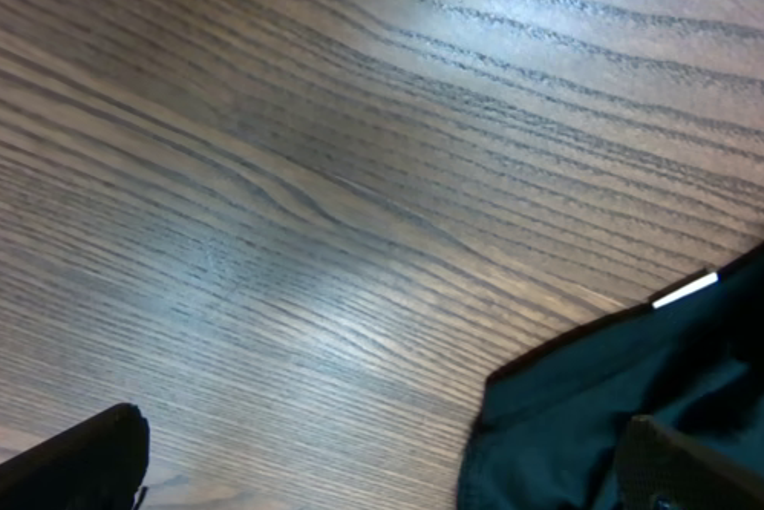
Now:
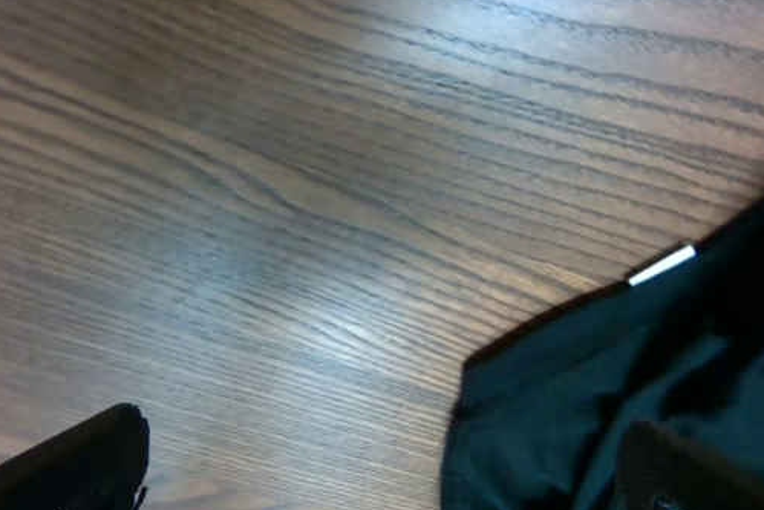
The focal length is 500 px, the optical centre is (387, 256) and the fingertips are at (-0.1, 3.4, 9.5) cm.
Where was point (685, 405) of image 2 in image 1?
[703, 426]
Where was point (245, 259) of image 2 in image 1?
[281, 268]
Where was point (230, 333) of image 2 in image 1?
[261, 340]
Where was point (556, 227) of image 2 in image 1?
[587, 249]
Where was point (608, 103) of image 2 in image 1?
[647, 133]
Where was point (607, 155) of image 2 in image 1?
[641, 182]
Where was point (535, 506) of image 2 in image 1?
out of view
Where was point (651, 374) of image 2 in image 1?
[670, 395]
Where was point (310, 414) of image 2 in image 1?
[332, 422]
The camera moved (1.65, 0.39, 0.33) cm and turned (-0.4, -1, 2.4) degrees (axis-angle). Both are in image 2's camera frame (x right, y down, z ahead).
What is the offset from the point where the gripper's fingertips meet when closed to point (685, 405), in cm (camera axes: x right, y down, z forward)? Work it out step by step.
In image 1: (703, 426)
Lens distortion: small
Without the rotation = (703, 426) rotated by (0.4, 1, -2.4) degrees = (721, 410)
Shift in x = 721 − 685 = 36 px
Pixels from centre = 721 − 387 = 334 px
Depth = (focal length × move right − pixels from centre × move ahead) / shift = (500 × 1.65 − 334 × 0.33) / 36 = (825 − 110.22) / 36 = 714.78 / 36 = 19.9 cm
Right of the camera ≈ 12.0 cm
Down from the camera ≈ 6.0 cm
Offset = (right, down, depth) − fingertips = (12.0, 6.0, 19.9) − (-0.1, 3.4, 9.5) = (12.1, 2.6, 10.4) cm
If I closed now, would that point be between the fingertips? no
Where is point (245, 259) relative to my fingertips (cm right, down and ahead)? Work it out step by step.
In image 1: (281, 268)
Lens distortion: small
Without the rotation = (281, 268) rotated by (0.4, 1, -2.4) degrees = (291, 269)
Shift in x = 291 − 245 = 46 px
Pixels from centre = 291 − 387 = -96 px
Depth = (focal length × move right − pixels from centre × move ahead) / shift = (500 × 1.65 − (-96) × 0.33) / 46 = (825 − (-31.68)) / 46 = 856.68 / 46 = 18.6 cm
Right of the camera = (x − centre x) × depth / focal length = (245 − 387) × 18.6 / 500 = -5.3 cm
Down from the camera = (y − centre y) × depth / focal length = (259 − 256) × 18.6 / 500 = 0.1 cm
Offset = (right, down, depth) − fingertips = (-5.3, 0.1, 18.6) − (-0.1, 3.4, 9.5) = (-5.2, -3.3, 9.1) cm
If I closed now, would that point be between the fingertips? no
